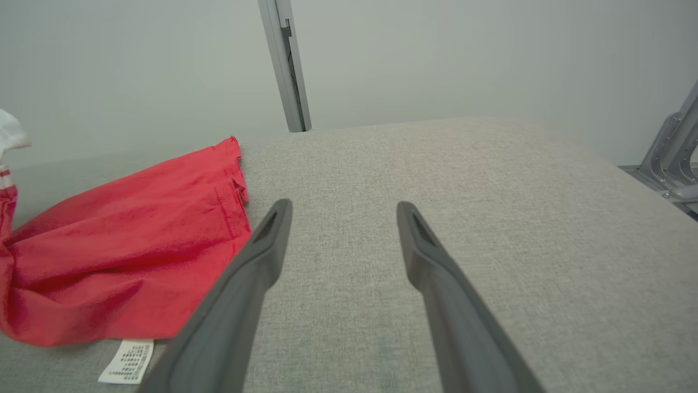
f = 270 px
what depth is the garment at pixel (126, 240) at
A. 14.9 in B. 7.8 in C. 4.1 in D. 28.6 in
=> B
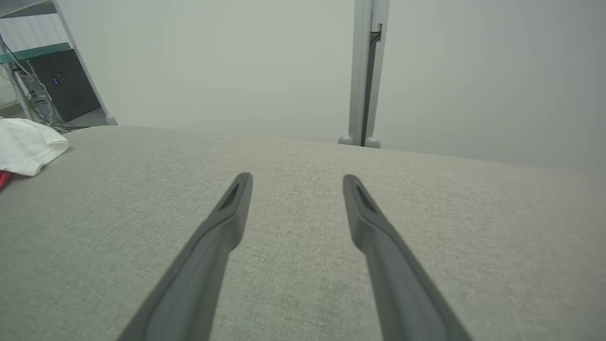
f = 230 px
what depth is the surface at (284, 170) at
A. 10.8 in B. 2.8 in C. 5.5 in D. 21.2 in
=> A
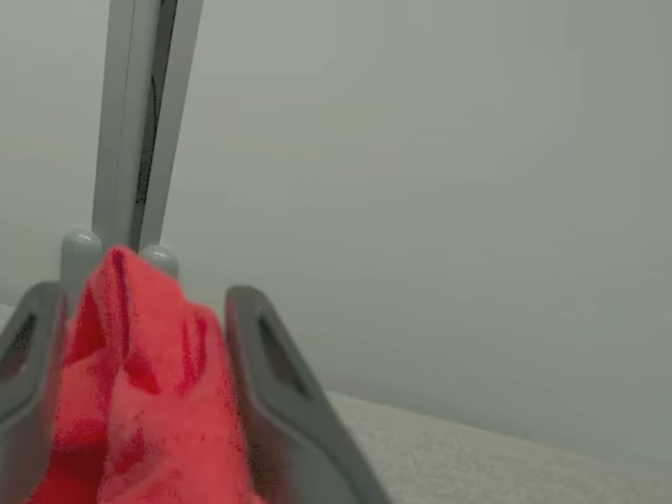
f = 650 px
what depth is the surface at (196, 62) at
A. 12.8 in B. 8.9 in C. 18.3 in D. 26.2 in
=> C
